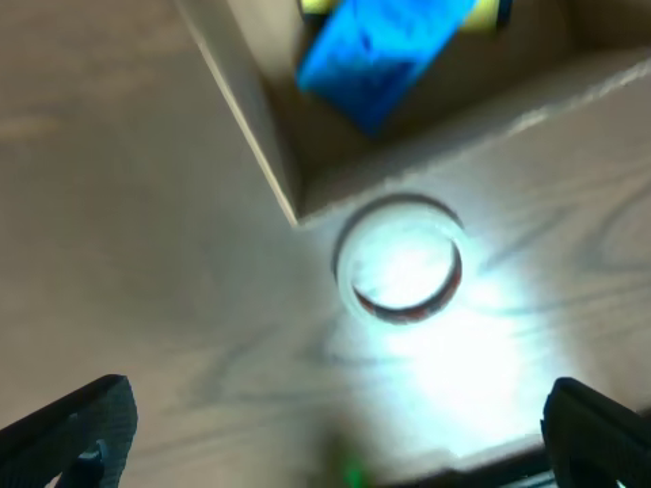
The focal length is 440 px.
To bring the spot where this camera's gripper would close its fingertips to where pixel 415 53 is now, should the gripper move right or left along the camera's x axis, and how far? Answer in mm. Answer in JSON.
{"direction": "right", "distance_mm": 43}

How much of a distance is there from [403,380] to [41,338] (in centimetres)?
26.7

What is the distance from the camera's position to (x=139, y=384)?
0.334 metres

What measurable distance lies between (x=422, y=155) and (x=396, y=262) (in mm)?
119

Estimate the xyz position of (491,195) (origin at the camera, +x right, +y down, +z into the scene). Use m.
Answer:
(0.109, -0.032, 0.286)

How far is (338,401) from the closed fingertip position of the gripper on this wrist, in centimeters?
26.5

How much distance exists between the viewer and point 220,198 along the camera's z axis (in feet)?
0.931

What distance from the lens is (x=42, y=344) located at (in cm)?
32.0

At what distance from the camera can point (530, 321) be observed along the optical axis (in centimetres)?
32.1

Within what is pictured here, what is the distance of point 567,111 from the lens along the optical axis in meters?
0.268

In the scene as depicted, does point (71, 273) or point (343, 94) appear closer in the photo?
point (343, 94)

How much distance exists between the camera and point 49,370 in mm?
328

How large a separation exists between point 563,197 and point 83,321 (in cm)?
34.2

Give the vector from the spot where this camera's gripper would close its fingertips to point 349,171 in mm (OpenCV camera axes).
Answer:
(12, -73, 142)

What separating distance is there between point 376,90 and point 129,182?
0.535ft

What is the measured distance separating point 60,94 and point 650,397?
1.573 ft

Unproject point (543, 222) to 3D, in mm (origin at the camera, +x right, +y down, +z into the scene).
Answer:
(147, -14, 294)

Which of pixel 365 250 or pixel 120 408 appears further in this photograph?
pixel 365 250

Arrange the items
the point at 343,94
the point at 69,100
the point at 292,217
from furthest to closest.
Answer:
the point at 69,100, the point at 343,94, the point at 292,217

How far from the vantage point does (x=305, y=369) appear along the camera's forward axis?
332mm

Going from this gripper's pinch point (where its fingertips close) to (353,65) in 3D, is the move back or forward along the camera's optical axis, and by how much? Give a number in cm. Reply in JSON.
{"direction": "forward", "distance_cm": 12.9}

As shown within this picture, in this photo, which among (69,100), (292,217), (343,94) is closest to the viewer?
(292,217)

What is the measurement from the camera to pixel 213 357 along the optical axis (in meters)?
0.326

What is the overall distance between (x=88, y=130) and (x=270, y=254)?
13.3 cm

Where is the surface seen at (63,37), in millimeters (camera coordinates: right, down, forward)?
(-148, -117, 249)

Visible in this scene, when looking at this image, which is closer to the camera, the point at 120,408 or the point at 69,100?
the point at 120,408

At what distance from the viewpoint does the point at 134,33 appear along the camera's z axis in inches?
9.80
